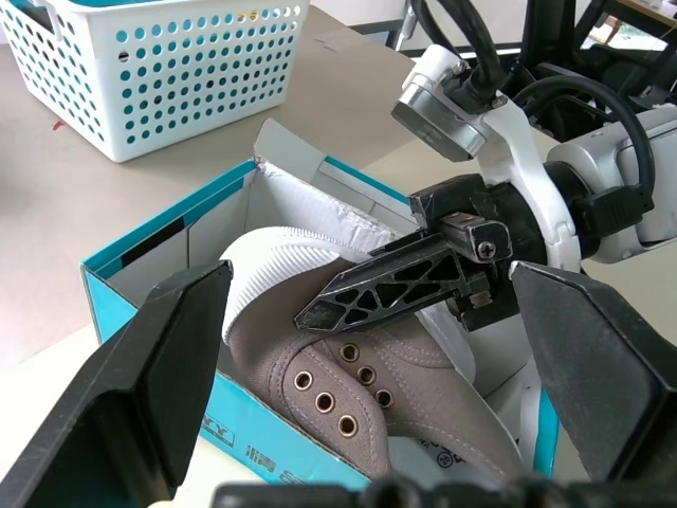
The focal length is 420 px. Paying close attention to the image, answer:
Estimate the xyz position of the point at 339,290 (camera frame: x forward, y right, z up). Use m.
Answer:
(0.153, 0.000, -0.013)

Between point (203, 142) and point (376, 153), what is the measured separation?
6.87 inches

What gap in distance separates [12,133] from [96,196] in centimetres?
11.8

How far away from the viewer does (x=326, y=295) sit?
0.502ft

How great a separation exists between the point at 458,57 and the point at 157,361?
145 mm

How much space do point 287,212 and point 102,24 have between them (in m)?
0.20

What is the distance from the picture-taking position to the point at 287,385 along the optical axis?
0.15m

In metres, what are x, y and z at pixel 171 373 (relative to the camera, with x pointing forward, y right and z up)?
(0.069, -0.027, -0.019)

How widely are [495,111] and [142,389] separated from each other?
15.0cm

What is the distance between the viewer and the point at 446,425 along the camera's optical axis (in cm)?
15.0

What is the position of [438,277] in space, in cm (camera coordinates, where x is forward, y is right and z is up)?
(15.6, 3.7, -0.8)

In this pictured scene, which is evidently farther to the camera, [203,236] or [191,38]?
[191,38]

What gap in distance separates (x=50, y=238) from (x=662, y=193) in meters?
0.37

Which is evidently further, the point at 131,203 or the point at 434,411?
the point at 131,203

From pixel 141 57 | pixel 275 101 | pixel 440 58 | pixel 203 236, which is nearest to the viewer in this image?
pixel 440 58

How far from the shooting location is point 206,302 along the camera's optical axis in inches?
3.38

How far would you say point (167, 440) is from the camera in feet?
0.22

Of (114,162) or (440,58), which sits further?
(114,162)

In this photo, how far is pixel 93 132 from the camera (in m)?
0.36

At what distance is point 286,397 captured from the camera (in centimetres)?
15.5

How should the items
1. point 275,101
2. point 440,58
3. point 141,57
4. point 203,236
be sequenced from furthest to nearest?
point 275,101 → point 141,57 → point 203,236 → point 440,58

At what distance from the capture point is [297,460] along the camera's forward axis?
16.4 centimetres

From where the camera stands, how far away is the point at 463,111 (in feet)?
0.51
